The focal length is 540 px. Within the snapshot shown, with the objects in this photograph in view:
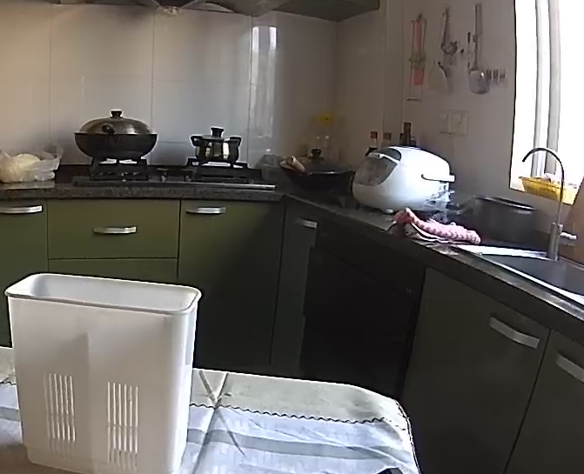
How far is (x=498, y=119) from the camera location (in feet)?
5.626

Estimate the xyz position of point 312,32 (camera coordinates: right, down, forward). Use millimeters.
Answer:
(147, -997, 2510)

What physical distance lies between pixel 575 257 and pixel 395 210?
594 mm

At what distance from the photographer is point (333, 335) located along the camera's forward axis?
1.610 m

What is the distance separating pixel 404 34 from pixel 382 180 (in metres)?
0.865

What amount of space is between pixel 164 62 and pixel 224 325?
46.67 inches

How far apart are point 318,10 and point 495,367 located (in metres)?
1.889

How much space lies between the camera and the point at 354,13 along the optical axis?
2338mm

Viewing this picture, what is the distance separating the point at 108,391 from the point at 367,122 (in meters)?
2.141

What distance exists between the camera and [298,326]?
1.890m

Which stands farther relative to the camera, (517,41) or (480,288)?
(517,41)

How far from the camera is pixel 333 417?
545 mm

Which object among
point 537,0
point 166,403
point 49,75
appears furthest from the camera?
point 49,75

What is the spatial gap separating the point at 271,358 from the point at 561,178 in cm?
131.6

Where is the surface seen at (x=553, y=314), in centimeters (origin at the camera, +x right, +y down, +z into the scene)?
(45.9, 10.7, 84.0)

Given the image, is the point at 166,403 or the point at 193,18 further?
the point at 193,18

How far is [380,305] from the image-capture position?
137.1 cm

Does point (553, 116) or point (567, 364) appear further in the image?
point (553, 116)

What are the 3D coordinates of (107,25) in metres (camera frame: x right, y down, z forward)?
(-0.740, -0.958, 2.142)

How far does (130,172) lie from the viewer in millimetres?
2008

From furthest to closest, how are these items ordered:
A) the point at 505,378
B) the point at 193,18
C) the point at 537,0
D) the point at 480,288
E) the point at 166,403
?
1. the point at 193,18
2. the point at 537,0
3. the point at 480,288
4. the point at 505,378
5. the point at 166,403

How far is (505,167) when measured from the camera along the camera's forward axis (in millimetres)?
1695

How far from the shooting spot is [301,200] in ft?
6.084
